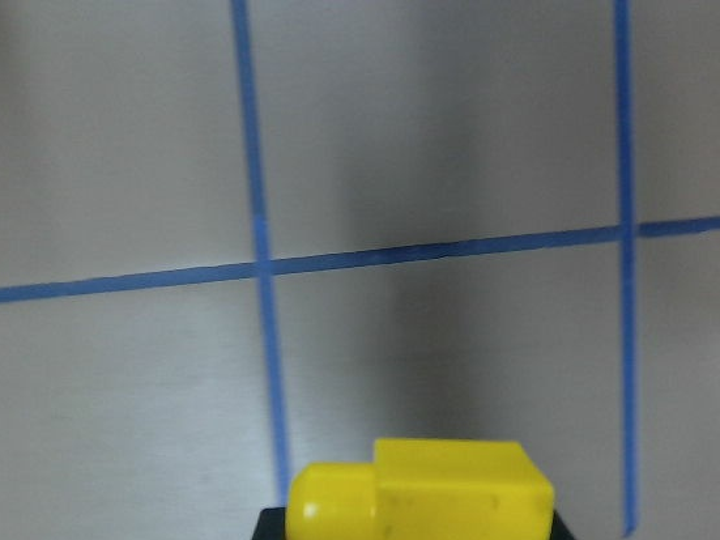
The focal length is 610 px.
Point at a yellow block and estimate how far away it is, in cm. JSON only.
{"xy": [441, 523], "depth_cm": 12.7}
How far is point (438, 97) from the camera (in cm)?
38.7
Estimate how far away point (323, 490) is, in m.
0.134
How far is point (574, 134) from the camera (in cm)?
39.3
